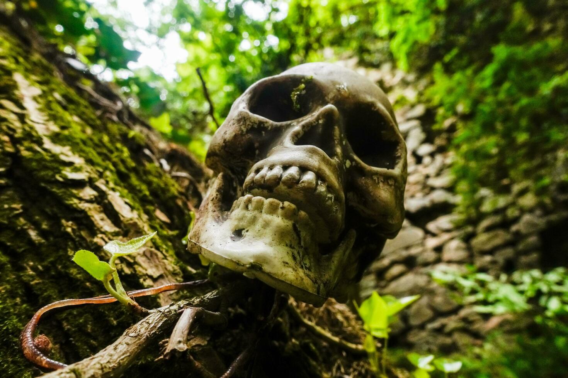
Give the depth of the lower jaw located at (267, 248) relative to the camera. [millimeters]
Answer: Looks like 250 mm.
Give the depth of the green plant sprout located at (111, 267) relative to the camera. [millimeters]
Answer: Looks like 228 mm.
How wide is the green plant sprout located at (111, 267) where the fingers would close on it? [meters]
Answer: Something like 0.054 m.
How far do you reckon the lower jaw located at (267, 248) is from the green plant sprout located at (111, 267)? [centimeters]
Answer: I'd say 10.1 cm.
